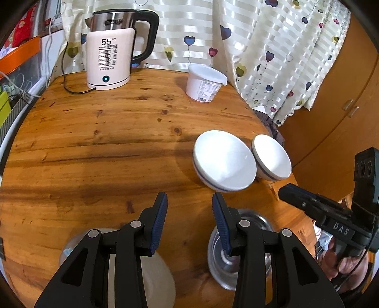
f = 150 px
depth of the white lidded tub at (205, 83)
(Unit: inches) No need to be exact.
Around 14 inches
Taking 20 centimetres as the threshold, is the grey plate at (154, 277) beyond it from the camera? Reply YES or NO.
NO
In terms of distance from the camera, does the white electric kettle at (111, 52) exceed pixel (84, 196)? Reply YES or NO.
YES
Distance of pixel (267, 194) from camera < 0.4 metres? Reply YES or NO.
YES
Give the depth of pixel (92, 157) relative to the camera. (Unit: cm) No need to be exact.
Around 22 centimetres
